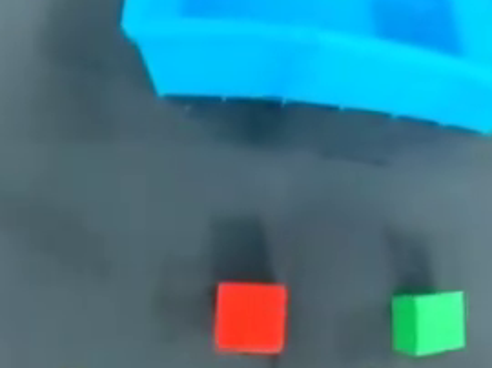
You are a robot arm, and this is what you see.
How far away does the red cube @ (250, 308) sit from the point where this was shot? [inches] Answer in JSON.
Answer: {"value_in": 6.6}
How far away does the green cube @ (429, 323) sit from the point where this was shot? [inches] Answer in JSON.
Answer: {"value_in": 6.6}
I'd like to know the width of the red cube @ (250, 308). [inches] Answer in JSON.
Answer: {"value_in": 1.2}
